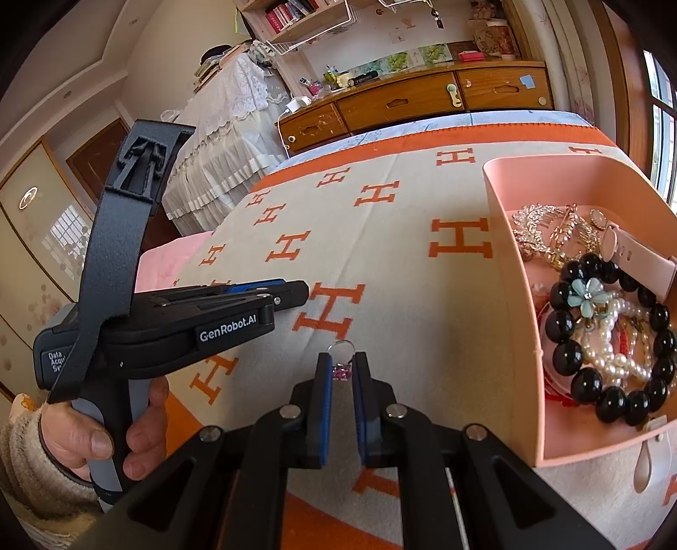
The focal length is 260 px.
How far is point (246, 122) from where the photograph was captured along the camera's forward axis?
114.8 centimetres

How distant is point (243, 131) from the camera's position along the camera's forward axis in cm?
114.3

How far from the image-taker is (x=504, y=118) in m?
0.301

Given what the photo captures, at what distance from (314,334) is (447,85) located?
951mm

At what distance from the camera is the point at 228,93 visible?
3.633ft

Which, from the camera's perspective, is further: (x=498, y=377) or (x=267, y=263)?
(x=267, y=263)

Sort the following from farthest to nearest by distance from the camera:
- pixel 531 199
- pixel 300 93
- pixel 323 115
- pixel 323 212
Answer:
1. pixel 300 93
2. pixel 323 115
3. pixel 323 212
4. pixel 531 199

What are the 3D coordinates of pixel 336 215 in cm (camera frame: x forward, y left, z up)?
(27.4, 0.2, 6.4)

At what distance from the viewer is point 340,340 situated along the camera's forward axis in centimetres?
16.0

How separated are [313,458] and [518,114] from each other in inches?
20.07

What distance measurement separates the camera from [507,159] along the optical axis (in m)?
0.139

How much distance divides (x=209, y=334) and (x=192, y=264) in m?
0.366

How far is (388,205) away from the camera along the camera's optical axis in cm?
24.3

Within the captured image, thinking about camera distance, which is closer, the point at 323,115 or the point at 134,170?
the point at 134,170

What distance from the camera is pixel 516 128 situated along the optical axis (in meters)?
0.261

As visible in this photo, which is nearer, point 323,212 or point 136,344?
point 136,344

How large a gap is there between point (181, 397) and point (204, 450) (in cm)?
17.8

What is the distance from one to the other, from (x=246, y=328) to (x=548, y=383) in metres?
0.138

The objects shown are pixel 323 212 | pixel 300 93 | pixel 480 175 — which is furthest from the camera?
pixel 300 93

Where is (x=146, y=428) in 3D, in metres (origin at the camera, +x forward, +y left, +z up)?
(0.088, 0.098, -0.075)

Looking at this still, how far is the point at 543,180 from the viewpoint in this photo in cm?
13.7

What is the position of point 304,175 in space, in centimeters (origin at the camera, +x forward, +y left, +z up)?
(42.6, 5.8, 17.1)

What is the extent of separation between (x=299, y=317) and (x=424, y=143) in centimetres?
29.6
